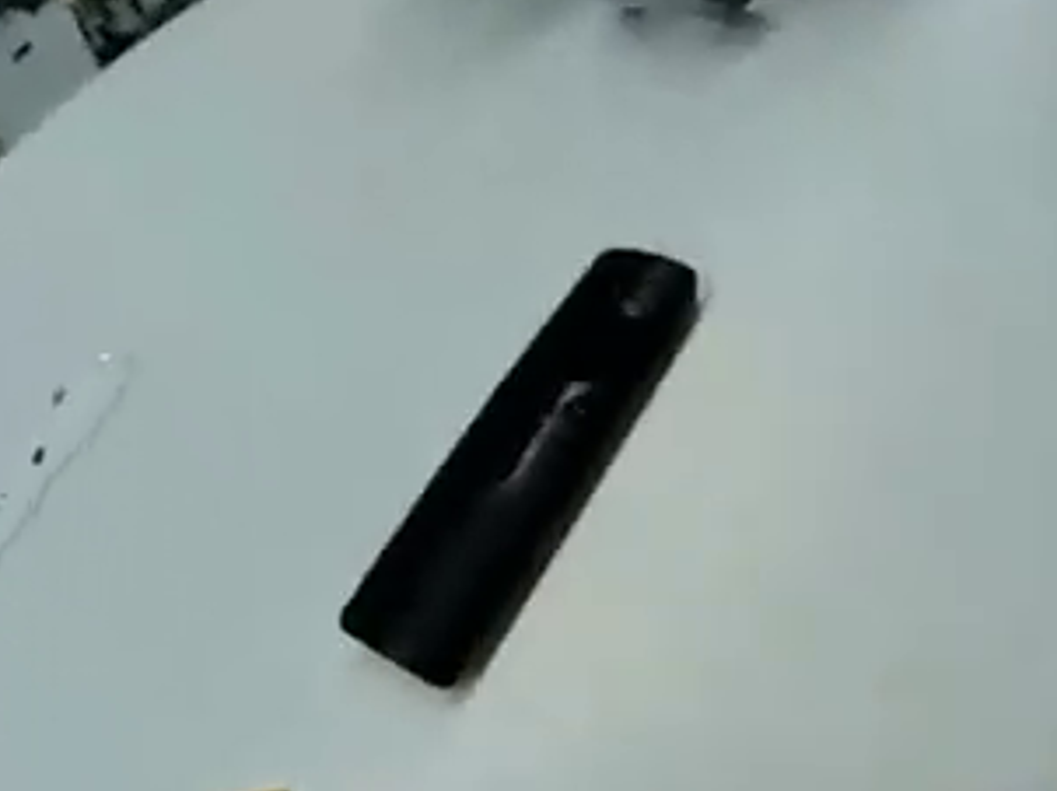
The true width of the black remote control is 42 mm.
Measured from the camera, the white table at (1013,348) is 217 mm away.
